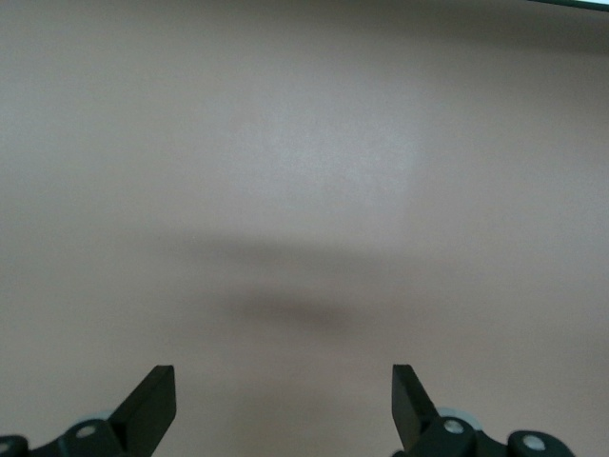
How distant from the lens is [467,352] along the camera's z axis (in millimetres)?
511

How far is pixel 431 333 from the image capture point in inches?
20.01

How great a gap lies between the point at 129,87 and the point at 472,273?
1.692ft

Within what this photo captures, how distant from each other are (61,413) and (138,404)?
0.536 meters

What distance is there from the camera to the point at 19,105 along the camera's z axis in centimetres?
47.5

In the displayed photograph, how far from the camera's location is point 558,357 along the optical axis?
1.681 ft

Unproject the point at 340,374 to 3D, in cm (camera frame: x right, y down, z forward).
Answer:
(4.6, 19.8, 51.4)

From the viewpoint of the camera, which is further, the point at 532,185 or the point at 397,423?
the point at 532,185

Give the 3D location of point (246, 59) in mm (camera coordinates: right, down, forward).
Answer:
(-77, -221, 469)

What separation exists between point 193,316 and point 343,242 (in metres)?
0.228

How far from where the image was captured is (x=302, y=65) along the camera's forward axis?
0.470 m

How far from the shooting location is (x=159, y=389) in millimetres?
136

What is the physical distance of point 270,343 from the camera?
50.9cm

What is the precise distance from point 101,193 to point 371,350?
1.387 feet

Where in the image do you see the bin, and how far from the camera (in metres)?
(284,401), 0.518 metres

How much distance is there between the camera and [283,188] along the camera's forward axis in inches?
19.18

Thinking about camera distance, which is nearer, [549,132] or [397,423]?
[397,423]
